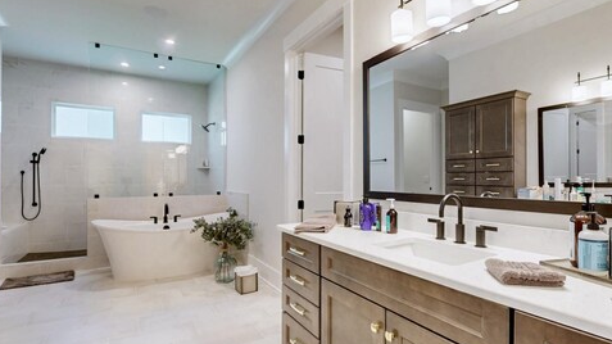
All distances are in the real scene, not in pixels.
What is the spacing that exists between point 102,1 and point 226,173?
2.37 meters

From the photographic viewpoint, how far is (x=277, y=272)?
3268 mm

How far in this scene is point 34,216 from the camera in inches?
185

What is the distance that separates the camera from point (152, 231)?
12.0 ft

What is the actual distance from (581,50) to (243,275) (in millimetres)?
3007

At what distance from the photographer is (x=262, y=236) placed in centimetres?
367

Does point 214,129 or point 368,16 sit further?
point 214,129

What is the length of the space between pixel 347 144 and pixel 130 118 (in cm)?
345

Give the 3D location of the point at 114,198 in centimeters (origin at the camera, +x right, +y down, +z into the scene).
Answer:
(-234, 33, 425)

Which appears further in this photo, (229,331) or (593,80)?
(229,331)

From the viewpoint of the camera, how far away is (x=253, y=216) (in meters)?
3.91

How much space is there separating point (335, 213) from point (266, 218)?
1603mm

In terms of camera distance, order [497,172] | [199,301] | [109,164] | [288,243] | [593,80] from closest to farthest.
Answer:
[593,80] < [497,172] < [288,243] < [199,301] < [109,164]

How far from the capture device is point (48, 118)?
4.79 meters

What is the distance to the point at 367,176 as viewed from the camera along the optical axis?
7.16 ft

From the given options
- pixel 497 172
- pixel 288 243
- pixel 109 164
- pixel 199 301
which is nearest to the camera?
pixel 497 172

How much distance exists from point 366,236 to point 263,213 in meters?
2.10

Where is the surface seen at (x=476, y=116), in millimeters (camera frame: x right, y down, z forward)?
(789, -256, 1552)

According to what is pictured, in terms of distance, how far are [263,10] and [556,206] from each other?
3027 mm

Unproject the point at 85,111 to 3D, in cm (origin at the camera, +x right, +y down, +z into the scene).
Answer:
(-301, -83, 475)

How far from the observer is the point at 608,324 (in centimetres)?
66

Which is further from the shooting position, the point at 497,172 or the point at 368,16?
the point at 368,16

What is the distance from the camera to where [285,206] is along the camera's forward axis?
10.4 ft
